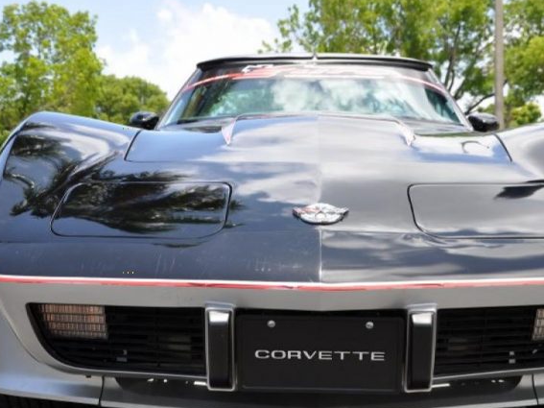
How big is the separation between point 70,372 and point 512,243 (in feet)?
3.70

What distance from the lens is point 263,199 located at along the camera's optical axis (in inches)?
65.7

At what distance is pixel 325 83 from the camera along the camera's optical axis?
9.43ft

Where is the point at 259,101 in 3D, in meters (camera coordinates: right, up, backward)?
(-0.05, 0.44, -2.83)

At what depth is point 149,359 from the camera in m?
1.57

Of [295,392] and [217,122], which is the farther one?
[217,122]

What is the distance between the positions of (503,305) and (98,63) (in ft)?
58.0

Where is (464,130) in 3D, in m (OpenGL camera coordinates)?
(0.76, 0.29, -2.52)

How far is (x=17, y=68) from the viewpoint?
56.4ft

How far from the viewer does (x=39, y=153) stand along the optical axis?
1.95 meters

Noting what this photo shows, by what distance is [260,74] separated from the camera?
2957 mm

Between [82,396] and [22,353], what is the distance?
7.4 inches

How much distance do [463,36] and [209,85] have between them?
21563 millimetres

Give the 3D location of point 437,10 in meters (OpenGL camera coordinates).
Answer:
(5.58, 6.51, -21.61)

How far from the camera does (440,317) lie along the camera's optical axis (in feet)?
4.85

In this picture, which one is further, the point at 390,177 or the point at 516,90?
the point at 516,90

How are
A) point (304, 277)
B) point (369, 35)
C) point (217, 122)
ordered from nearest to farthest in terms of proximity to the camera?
point (304, 277), point (217, 122), point (369, 35)

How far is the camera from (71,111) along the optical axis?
18109 millimetres

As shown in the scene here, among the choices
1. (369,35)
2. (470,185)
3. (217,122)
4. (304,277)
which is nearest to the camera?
(304,277)

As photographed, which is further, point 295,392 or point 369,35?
point 369,35

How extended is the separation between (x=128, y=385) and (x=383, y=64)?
6.63 ft

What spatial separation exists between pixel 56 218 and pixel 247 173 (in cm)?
51

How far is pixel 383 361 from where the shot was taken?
1451mm
